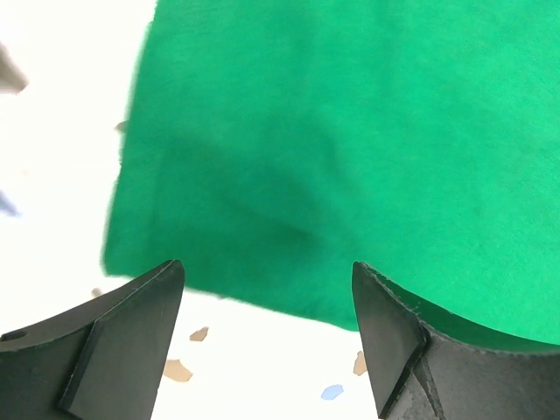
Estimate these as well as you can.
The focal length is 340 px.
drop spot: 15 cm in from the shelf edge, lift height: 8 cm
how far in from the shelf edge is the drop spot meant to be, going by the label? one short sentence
the drop spot is 15 cm in from the shelf edge.
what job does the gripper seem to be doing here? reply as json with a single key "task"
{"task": "handling or folding a cloth"}
i need the depth for the spot at pixel (268, 222)
Tell me briefly.
About 6.6 inches.
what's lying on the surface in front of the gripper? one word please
cloth
Estimate the real-world distance between the spot at pixel (91, 19) and the spot seen at (262, 297). Answer in a sentence.
The distance is about 5.7 inches.
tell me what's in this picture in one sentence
a piece of green fabric lies on a white surface with brown and bluish speckles, with two dark gripper fingers at the bottom of the view.
Please identify which of the spot at pixel (91, 19) and the spot at pixel (403, 201) is nearest the camera. Tell me briefly.
The spot at pixel (91, 19), by the look of it.
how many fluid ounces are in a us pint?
16 us fluid ounces
Estimate the distance between the camera and the spot seen at (262, 297). Tell me briefly.
7.1 inches or so.
